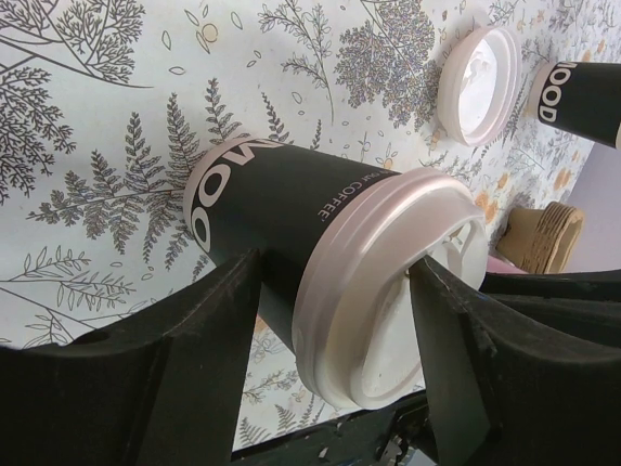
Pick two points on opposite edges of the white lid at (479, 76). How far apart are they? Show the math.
Physical span ≈ 9.0 cm
Opposite edges: (475, 145), (482, 27)
Span in pixels = √((482 − 475)² + (145 − 27)²) = 118 px
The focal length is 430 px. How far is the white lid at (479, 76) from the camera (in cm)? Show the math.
Depth = focal length × physical span / span in pixels = 430 × 9.0 / 118 = 32.8 cm
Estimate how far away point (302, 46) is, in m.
0.21
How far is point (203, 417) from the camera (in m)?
0.09
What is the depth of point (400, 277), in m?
0.13
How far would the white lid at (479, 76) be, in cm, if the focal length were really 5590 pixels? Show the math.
Depth = focal length × physical span / span in pixels = 5590 × 9.0 / 118 = 426.4 cm
